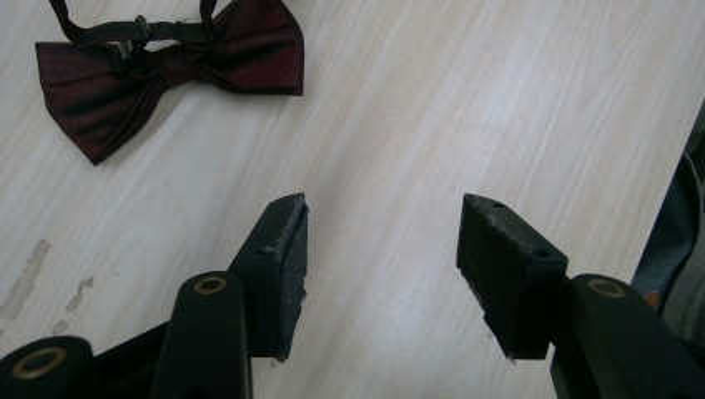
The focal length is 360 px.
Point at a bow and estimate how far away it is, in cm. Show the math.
Location: (238, 52)
Edge pixels: (40, 82), (301, 82)
Apparent size = 301 - 40 = 261 px
True size ~ 11.7 cm
Depth = focal length * true size / apparent size = 360 * 11.7 / 261 = 16.1 cm
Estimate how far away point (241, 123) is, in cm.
18.3
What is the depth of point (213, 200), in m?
0.180
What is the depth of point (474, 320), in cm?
19.4
